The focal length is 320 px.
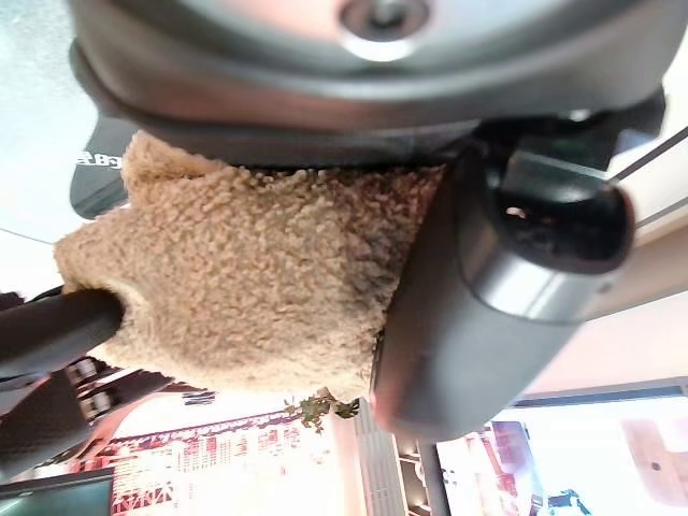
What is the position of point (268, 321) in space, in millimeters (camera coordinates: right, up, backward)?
(-29, -16, -103)

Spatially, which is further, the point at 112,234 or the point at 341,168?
the point at 112,234

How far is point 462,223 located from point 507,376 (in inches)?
1.46

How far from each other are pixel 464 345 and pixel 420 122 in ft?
0.154

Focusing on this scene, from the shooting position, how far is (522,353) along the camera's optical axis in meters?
0.067

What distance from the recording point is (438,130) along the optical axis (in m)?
0.065

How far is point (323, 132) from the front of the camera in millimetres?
68

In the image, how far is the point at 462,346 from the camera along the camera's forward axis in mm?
71

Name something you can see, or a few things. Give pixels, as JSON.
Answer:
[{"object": "cloth", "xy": [247, 290]}]

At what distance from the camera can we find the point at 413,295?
78 mm

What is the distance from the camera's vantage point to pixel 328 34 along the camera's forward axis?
0.051 m

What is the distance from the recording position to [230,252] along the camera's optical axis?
0.099 meters

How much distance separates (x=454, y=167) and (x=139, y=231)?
0.102 metres

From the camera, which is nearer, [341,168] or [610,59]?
[610,59]

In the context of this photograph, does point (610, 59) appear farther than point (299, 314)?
No

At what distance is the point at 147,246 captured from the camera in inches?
4.22

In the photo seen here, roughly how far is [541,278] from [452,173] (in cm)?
2.6

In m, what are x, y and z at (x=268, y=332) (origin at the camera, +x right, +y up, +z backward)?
(-0.030, -0.020, -0.105)
